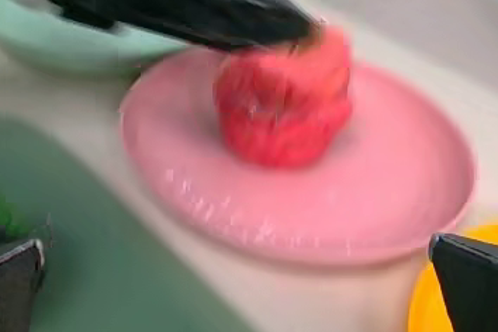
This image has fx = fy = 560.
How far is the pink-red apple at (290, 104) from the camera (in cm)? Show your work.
Physical size ≈ 7.1 cm
Opposite edges: (220, 125), (349, 87)
Apparent size = √((349 − 220)² + (125 − 87)²) = 134 px
Distance = focal length × physical size ÷ apparent size = 560 × 7.1 ÷ 134 = 29.7 cm
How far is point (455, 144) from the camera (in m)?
0.32
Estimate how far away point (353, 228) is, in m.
0.28
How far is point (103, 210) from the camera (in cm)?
27.7
